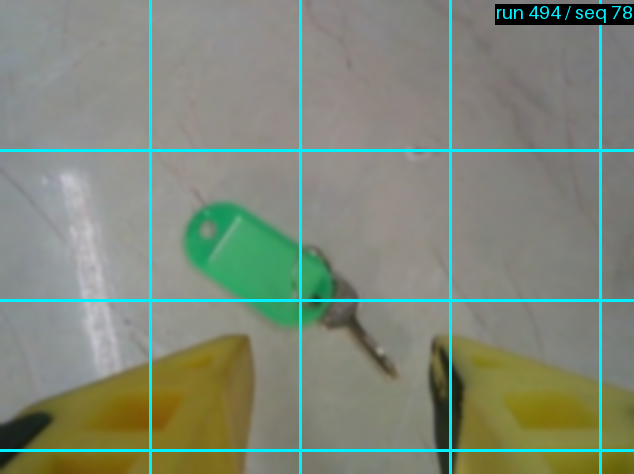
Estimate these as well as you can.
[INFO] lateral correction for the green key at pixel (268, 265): left
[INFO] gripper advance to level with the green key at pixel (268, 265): 5cm
